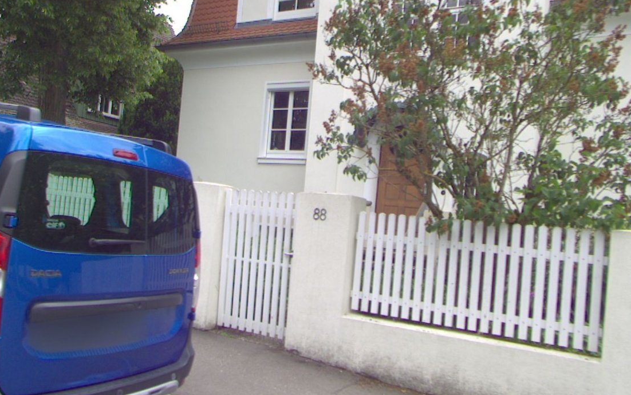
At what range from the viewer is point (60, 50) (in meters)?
14.5

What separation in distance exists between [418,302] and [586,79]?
227 centimetres

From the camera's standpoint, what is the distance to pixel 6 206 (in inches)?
97.3

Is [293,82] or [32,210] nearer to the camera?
[32,210]

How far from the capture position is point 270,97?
13.5m

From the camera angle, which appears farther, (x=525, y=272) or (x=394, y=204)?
(x=394, y=204)

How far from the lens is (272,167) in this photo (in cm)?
1318

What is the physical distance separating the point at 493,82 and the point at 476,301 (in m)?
2.02

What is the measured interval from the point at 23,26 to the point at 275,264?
26.6ft

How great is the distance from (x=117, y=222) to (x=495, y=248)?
3.16 metres

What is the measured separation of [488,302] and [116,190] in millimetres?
3236

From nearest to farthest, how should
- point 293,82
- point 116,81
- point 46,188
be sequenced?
point 46,188 → point 293,82 → point 116,81

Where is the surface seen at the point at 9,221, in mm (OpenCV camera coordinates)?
(-1395, 106, 2497)

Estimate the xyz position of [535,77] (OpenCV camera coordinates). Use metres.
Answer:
(1.67, -0.88, 4.42)

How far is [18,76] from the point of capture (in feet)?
40.6

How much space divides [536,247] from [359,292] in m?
1.67

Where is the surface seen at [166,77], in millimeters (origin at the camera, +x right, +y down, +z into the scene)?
(-5346, -4134, 20067)

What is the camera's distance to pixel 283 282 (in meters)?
5.97

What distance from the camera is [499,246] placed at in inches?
210

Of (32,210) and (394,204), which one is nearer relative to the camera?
(32,210)

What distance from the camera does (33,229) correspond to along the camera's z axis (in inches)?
98.9

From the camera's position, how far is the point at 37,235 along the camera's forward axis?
252 centimetres

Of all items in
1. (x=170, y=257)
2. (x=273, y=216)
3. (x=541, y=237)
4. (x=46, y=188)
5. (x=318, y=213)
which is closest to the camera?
(x=46, y=188)
